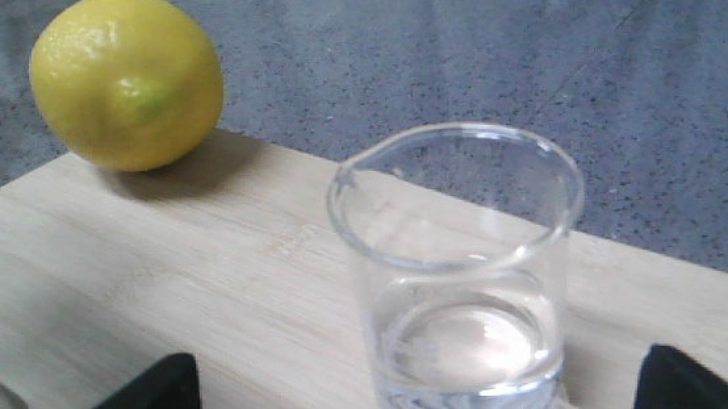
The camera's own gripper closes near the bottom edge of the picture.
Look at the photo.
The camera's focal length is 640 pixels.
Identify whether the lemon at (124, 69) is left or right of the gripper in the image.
Left
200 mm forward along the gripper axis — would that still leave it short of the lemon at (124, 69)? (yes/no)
No
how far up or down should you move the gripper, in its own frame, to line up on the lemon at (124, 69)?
43 mm up
